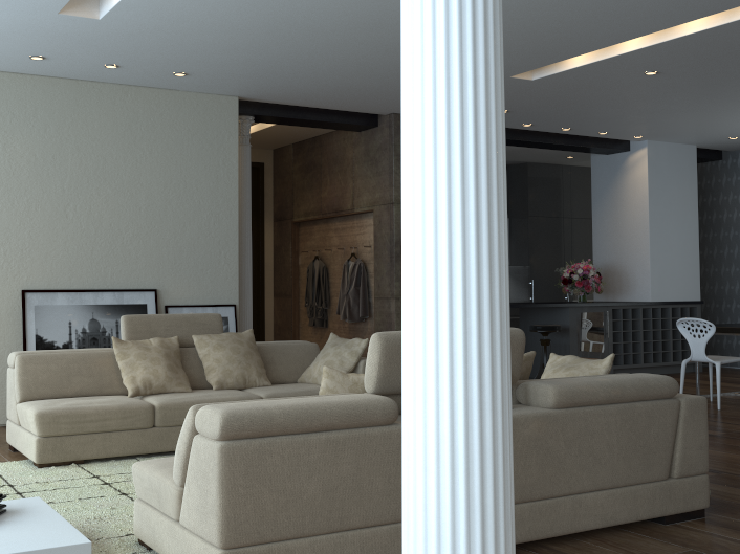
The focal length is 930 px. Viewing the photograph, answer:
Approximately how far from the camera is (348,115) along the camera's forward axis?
32.5 feet

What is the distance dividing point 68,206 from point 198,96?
162 centimetres

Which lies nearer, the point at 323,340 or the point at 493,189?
the point at 493,189

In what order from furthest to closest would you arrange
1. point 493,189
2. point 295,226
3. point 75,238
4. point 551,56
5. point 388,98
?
1. point 295,226
2. point 388,98
3. point 75,238
4. point 551,56
5. point 493,189

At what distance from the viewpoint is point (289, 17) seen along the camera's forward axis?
632 centimetres

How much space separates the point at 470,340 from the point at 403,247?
0.19 metres

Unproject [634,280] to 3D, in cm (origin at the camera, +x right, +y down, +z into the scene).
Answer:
(341, 4, 1208)

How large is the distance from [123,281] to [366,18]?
11.3ft

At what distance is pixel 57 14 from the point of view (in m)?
6.17

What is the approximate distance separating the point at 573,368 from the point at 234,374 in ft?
9.18

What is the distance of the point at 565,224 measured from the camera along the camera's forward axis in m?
14.2

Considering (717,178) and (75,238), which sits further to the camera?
(717,178)

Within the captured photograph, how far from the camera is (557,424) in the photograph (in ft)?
13.4

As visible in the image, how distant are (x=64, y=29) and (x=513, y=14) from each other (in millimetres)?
3176

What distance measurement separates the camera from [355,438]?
3.55 m

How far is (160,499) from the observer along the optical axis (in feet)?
12.4

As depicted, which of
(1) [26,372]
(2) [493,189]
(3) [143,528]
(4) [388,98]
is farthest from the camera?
(4) [388,98]

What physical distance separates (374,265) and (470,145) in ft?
28.6

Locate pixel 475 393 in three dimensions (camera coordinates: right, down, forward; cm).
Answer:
(16, 18, 143)

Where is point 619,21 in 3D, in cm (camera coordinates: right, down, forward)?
(176, -180, 654)

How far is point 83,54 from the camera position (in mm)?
7260

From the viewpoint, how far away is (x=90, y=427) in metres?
5.94

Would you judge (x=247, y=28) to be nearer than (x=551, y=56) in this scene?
Yes
